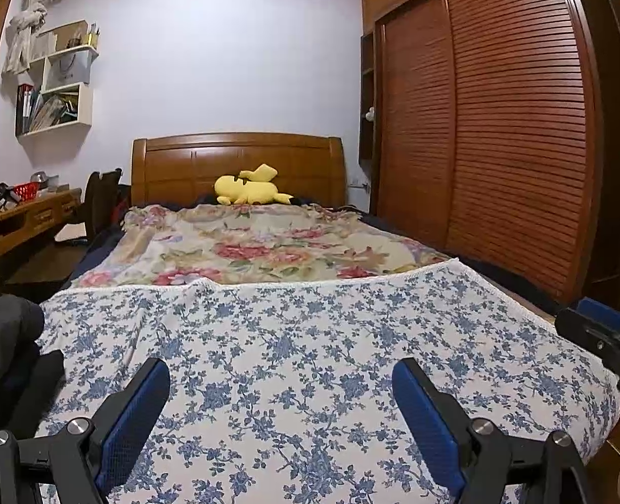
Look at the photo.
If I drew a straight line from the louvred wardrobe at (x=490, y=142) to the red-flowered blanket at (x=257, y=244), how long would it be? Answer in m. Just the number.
1.01
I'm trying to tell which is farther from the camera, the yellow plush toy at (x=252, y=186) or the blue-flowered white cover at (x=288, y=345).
yellow plush toy
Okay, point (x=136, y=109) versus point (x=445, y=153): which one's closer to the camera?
point (x=445, y=153)
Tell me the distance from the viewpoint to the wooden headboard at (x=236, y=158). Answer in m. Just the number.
1.86
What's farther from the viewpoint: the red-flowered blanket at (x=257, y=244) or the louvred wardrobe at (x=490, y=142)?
red-flowered blanket
